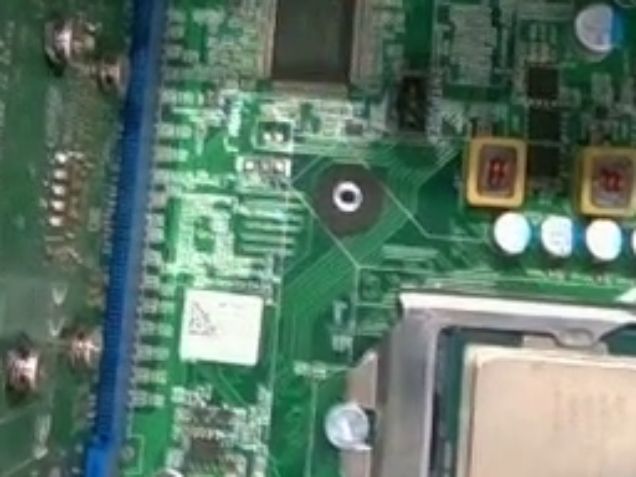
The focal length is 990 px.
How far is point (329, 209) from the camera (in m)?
0.17
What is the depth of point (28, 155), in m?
0.12
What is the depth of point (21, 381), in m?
0.12
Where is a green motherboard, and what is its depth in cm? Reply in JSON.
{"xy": [440, 98], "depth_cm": 16.9}
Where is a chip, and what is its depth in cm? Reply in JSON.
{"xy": [309, 31], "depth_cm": 17.0}
